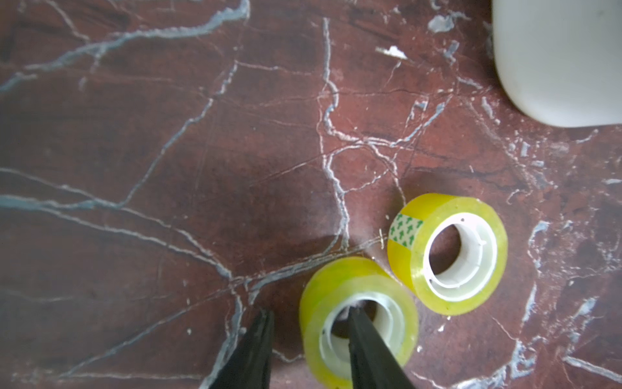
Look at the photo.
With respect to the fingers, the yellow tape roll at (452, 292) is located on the right.
